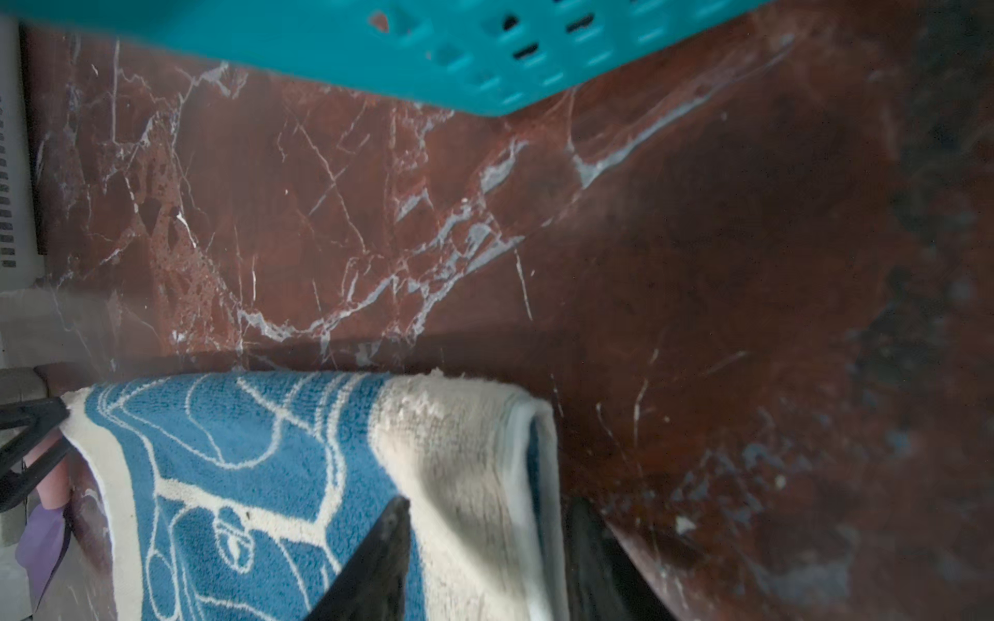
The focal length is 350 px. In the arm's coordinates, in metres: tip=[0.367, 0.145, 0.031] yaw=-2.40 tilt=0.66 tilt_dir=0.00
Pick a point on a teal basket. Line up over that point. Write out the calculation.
Teal basket: pixel (481, 57)
Going straight down, the gripper lands at: (480, 512)
Gap right in the image ≈ 0.010 m
Gap up in the image ≈ 0.101 m
Image right, in the arm's axes = (cos(yaw), sin(yaw)) = (cos(-2.40), sin(-2.40)) = (-0.737, -0.675)
Image up, in the arm's axes = (-sin(yaw), cos(yaw)) = (0.675, -0.737)
Move = gap right × image right + gap up × image up = 0.010 × (-0.737, -0.675) + 0.101 × (0.675, -0.737) = (0.061, -0.081) m
New position = tip + move = (0.367, 0.145) + (0.061, -0.081) = (0.428, 0.064) m
Distance to move = √(0.061² + (-0.081)²) = 0.101 m
Lined up before moving (within 0.02 m)? 0.101 ≥ 0.02, so no
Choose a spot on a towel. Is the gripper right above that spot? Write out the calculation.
Towel: pixel (250, 471)
Going straight down, the gripper lands at: (480, 512)
Gap right in the image ≈ -0.126 m
Gap up in the image ≈ -0.020 m, after correcting for the viewing angle (in raw pixels, the point is above the landing spot)
Image right, in the arm's axes = (cos(yaw), sin(yaw)) = (cos(-2.40), sin(-2.40)) = (-0.737, -0.675)
Image up, in the arm's axes = (-sin(yaw), cos(yaw)) = (0.675, -0.737)
Move = gap right × image right + gap up × image up = -0.126 × (-0.737, -0.675) + (-0.020) × (0.675, -0.737) = (0.079, 0.100) m
New position = tip + move = (0.367, 0.145) + (0.079, 0.100) = (0.446, 0.245) m
Distance to move = √(0.079² + 0.100²) = 0.127 m
Lined up (within 0.02 m)? 0.127 ≥ 0.02, so no
